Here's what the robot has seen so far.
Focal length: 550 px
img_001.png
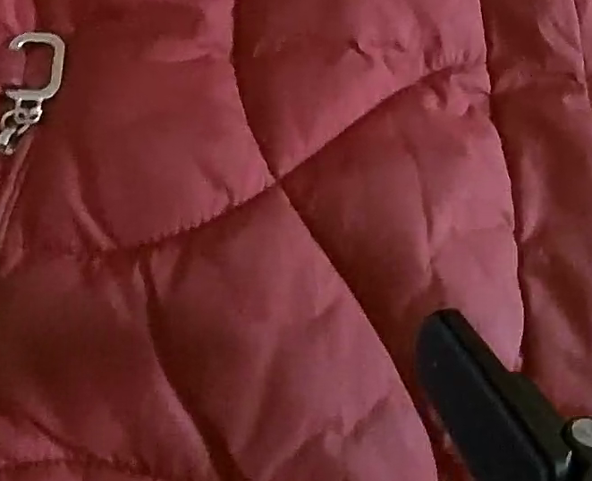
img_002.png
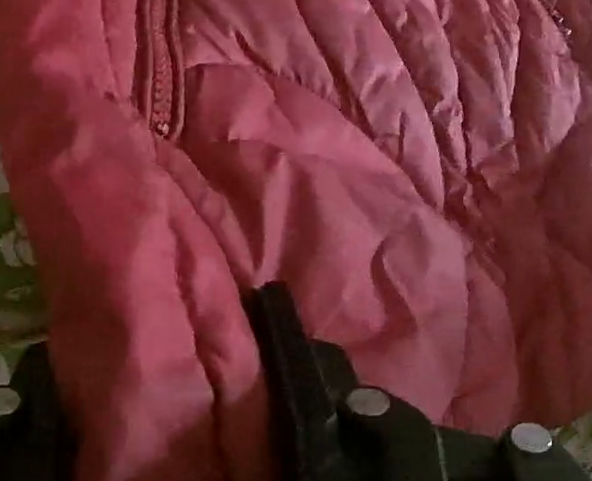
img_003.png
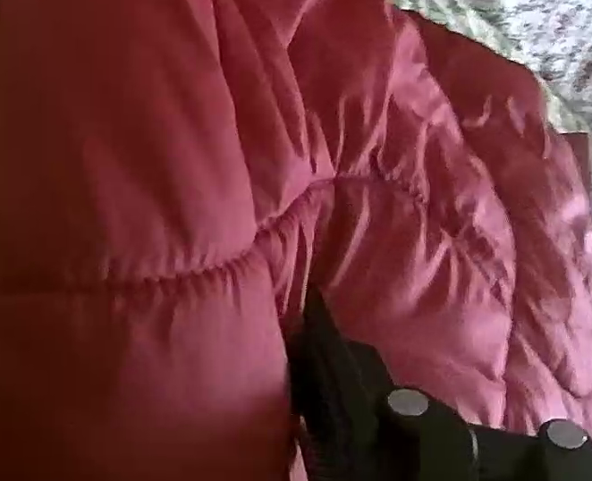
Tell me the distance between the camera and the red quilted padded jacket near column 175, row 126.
8.4 centimeters

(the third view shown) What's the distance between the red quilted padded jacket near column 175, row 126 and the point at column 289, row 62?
6.0 centimeters

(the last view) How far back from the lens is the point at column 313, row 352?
10.2 centimeters

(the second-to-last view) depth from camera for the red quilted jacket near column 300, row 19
20.3 centimeters

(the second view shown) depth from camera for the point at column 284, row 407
8.6 centimeters

